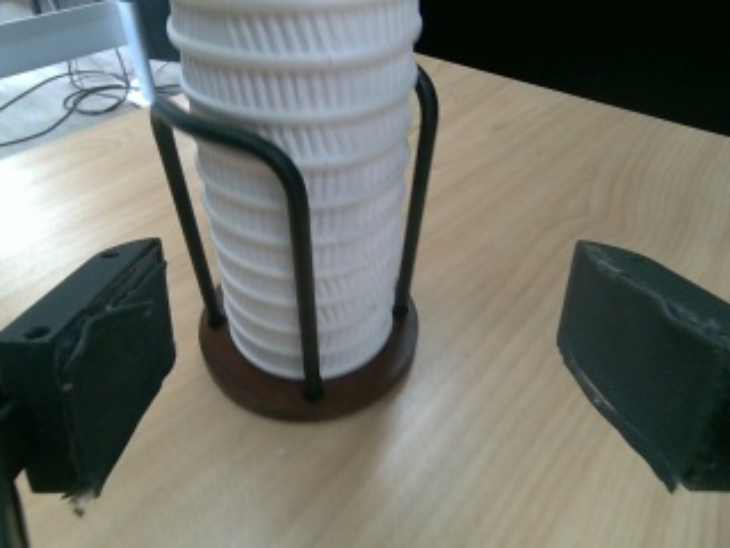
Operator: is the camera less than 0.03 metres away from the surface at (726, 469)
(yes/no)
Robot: No
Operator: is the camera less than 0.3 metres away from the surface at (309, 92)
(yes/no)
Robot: Yes
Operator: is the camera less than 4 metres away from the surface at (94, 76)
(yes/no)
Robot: Yes
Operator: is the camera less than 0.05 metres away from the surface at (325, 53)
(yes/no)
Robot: No
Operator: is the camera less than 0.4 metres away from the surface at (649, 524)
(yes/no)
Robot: Yes
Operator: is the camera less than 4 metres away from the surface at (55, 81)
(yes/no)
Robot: Yes
